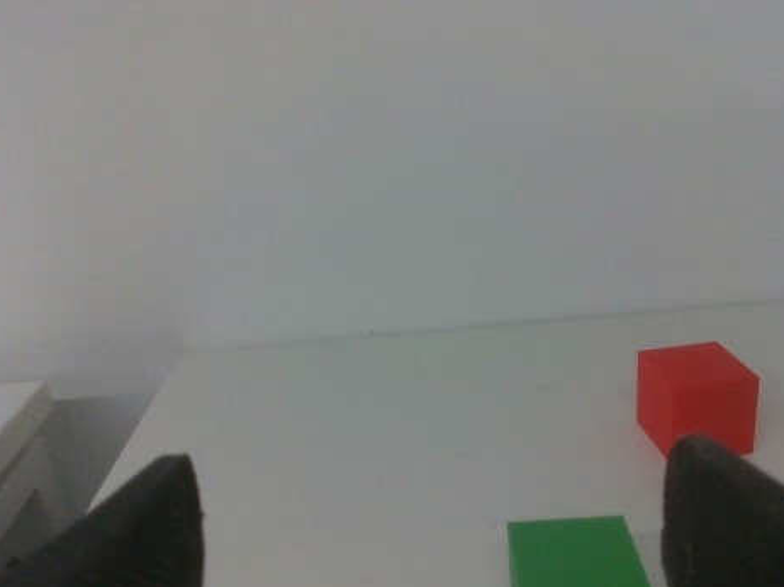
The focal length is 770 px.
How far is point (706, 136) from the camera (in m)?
0.608
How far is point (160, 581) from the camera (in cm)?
10.0
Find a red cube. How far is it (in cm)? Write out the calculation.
Position in the image: (698, 384)
Endpoints: (636, 399), (757, 397)
Apparent size = sqrt((757 - 636)^2 + (399 - 397)^2) = 121 px
True size ≈ 7.0 cm
Distance = focal length * true size / apparent size = 770 * 7.0 / 121 = 44.5 cm
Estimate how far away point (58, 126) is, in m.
0.604
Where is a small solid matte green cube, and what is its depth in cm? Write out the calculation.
Position in the image: (577, 570)
Endpoints: (511, 570), (640, 562)
Apparent size = sqrt((640 - 511)^2 + (570 - 562)^2) = 129 px
True size ≈ 5.2 cm
Distance = focal length * true size / apparent size = 770 * 5.2 / 129 = 31.0 cm
